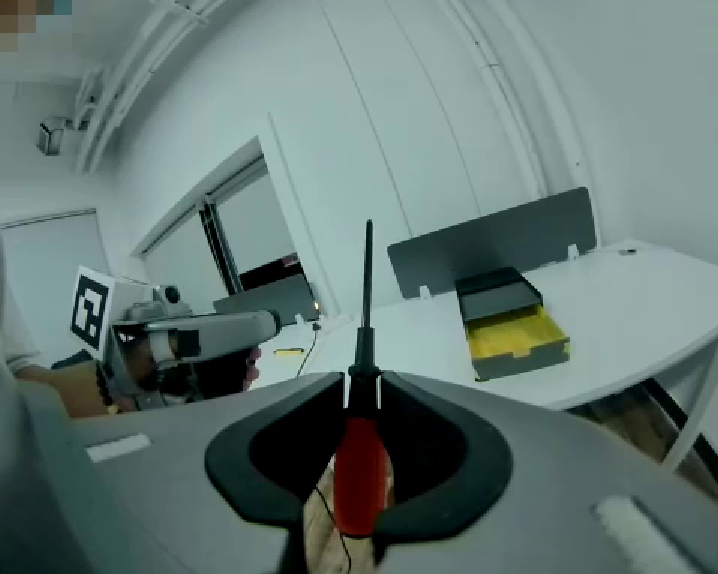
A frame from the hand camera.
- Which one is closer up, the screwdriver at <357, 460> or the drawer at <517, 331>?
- the screwdriver
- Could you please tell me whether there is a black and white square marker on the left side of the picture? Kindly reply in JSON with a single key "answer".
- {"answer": "yes"}
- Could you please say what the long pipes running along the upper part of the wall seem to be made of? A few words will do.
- Painted metal or plastic
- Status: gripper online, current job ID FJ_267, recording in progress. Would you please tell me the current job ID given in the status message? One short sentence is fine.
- The current job ID is FJ_267.
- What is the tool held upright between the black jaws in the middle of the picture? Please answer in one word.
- Screwdriver
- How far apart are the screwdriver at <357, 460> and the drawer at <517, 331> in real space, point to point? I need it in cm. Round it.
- about 54 cm
